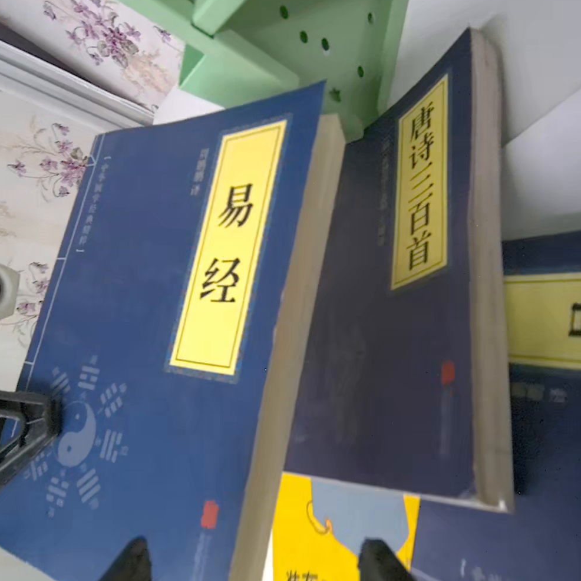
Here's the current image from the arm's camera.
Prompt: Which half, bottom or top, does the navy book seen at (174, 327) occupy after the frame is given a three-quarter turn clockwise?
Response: bottom

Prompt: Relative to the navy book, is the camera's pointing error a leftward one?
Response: no

